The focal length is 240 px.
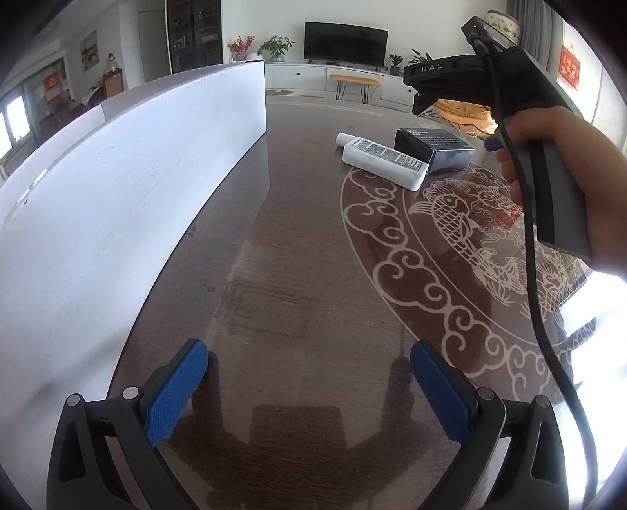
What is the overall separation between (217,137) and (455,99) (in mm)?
206

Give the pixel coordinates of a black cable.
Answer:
[533, 298]

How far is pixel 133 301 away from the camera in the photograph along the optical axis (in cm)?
11.6

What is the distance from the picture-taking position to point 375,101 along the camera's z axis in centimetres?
205.7

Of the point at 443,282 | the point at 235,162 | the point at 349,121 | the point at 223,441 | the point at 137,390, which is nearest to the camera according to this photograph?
the point at 137,390

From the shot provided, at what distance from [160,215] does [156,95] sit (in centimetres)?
7.6

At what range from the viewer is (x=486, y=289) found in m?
0.143

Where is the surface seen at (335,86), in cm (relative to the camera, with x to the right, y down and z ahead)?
(30.4, -199.6, 202.0)

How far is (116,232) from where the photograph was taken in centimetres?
9.4

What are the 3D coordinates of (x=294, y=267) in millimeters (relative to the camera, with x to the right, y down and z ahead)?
(-7, -3, 149)

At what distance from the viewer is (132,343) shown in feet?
0.366

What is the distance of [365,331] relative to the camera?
12.5 centimetres

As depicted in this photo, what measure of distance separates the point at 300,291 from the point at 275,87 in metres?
2.933

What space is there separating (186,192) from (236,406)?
143 mm

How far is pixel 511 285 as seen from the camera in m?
0.147

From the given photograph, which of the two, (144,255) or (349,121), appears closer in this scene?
(144,255)

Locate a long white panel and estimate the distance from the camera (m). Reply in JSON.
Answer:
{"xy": [117, 188], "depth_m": 0.088}

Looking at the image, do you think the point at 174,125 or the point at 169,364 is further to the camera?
the point at 174,125

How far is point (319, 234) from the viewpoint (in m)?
0.166
